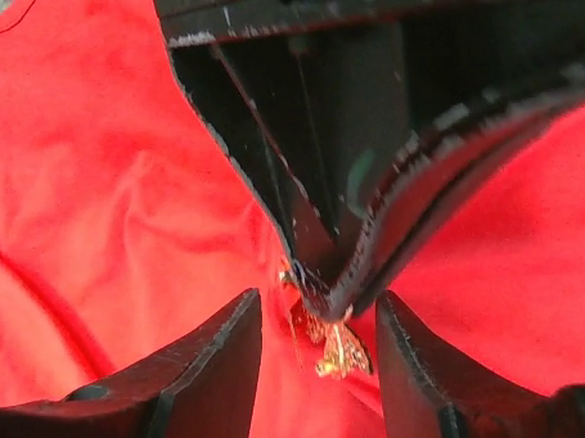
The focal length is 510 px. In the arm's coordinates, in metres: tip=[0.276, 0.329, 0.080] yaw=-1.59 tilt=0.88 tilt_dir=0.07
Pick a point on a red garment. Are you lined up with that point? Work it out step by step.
Red garment: pixel (90, 222)
Going straight down, the gripper lands at: (316, 301)
Error right in the picture: about -0.110 m
Error up in the picture: about 0.026 m
Picture right, in the arm's axes = (cos(yaw), sin(yaw)) = (cos(-1.59), sin(-1.59)) = (-0.019, -1.000)
Picture up, in the arm's axes = (-sin(yaw), cos(yaw)) = (1.000, -0.019)
Move = error right * picture right + error up * picture up = -0.110 * (-0.019, -1.000) + 0.026 * (1.000, -0.019) = (0.028, 0.110) m
Target = tip + move = (0.276, 0.329) + (0.028, 0.110) = (0.304, 0.439) m
Length of the move = sqrt(0.028^2 + 0.110^2) = 0.114 m
Lined up (within 0.02 m)? 0.114 >= 0.02, so no
